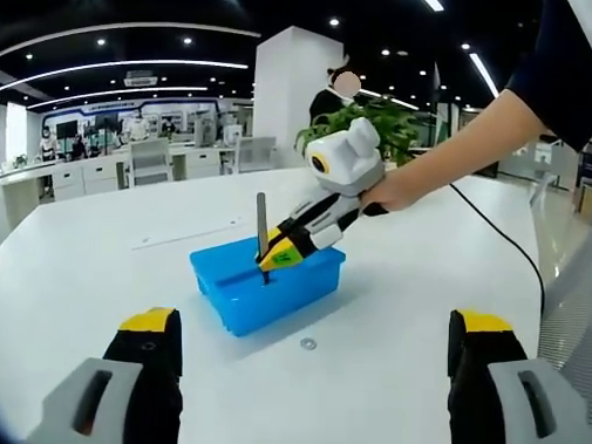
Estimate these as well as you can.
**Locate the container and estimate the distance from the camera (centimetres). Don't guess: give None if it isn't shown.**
(x=273, y=288), 24.5 cm

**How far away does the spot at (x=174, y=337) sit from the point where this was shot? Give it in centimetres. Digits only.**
8.8

